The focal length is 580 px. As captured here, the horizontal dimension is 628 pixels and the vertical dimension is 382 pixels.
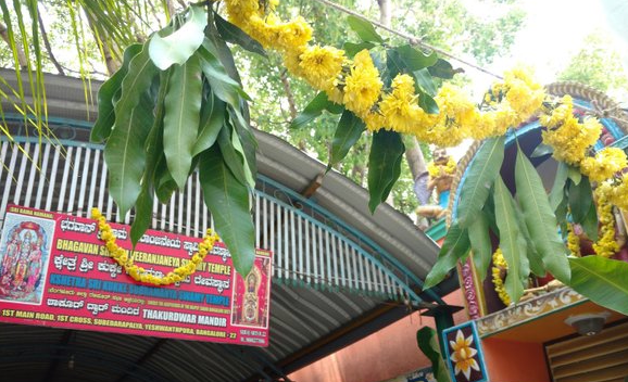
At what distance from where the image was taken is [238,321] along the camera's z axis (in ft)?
16.9

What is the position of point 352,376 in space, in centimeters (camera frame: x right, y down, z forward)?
(53, 253, 793)

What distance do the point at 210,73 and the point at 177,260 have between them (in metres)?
3.64

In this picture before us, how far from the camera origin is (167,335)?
4895 mm

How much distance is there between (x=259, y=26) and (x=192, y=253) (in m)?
3.32

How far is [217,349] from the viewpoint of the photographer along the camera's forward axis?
26.5 ft

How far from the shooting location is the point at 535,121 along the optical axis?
5.13 metres

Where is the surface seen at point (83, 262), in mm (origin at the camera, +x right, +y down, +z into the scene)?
(-1915, 590, 4776)

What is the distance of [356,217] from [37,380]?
9.12 m

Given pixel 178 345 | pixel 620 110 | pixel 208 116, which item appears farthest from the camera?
pixel 178 345

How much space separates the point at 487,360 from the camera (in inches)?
199

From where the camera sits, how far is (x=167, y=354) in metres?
9.22

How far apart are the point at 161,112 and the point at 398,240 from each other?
4741mm

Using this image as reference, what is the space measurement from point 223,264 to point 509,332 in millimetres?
2612

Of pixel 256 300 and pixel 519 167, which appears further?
pixel 256 300

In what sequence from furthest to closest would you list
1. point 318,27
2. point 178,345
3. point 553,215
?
point 318,27 → point 178,345 → point 553,215

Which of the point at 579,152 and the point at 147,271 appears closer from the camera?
the point at 579,152

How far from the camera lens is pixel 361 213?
6.01 metres

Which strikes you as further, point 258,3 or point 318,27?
point 318,27

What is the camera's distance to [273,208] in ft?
18.6

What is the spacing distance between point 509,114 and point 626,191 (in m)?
1.06

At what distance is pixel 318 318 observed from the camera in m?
7.15

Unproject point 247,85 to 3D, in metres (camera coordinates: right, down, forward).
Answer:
(-1.41, -2.23, 12.13)
